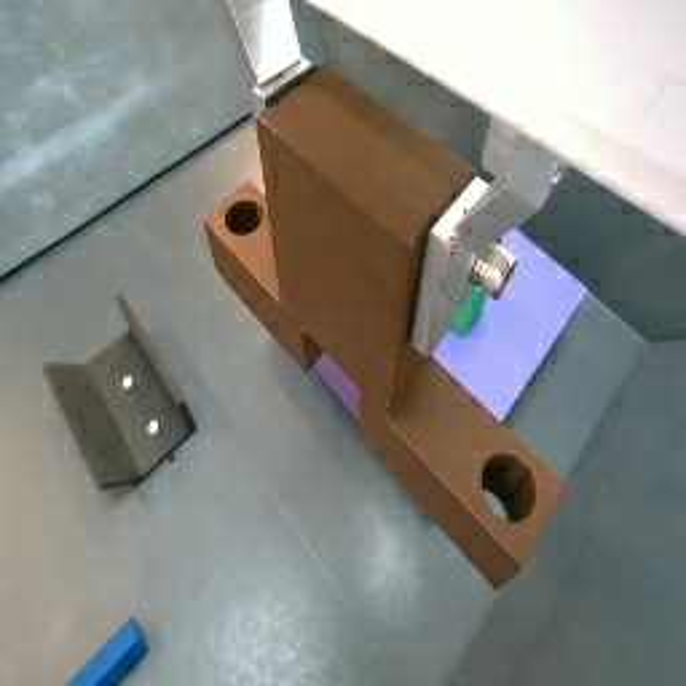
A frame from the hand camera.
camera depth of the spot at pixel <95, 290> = 47.5 cm
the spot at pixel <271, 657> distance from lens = 33.0 cm
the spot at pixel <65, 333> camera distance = 45.0 cm
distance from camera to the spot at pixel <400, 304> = 11.6 cm
